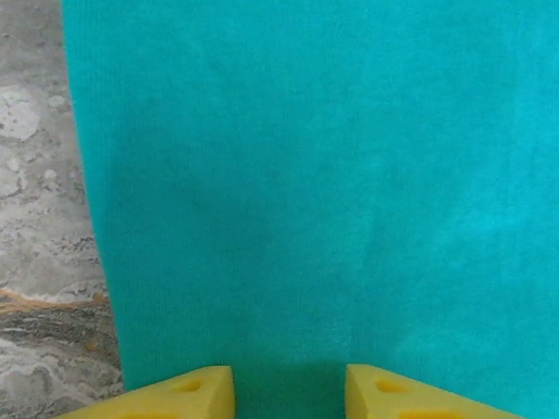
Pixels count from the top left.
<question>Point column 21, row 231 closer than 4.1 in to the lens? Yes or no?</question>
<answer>yes</answer>
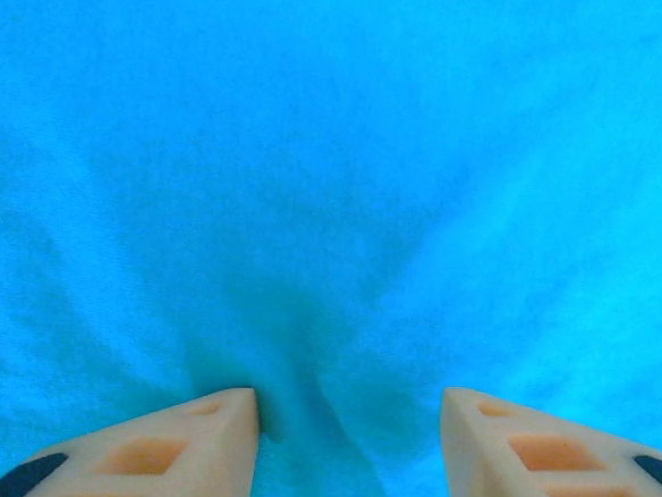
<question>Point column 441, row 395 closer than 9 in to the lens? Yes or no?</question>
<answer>yes</answer>
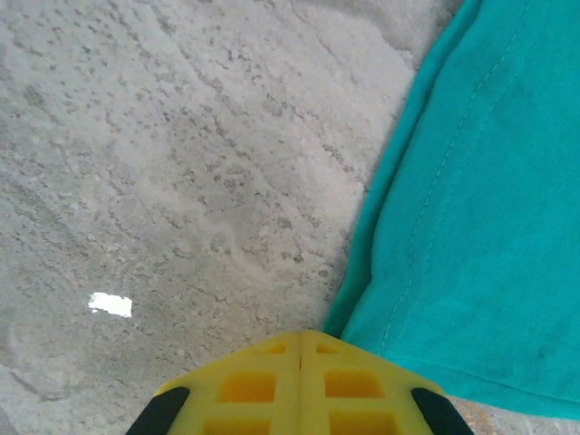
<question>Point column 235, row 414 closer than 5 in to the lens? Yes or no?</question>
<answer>yes</answer>
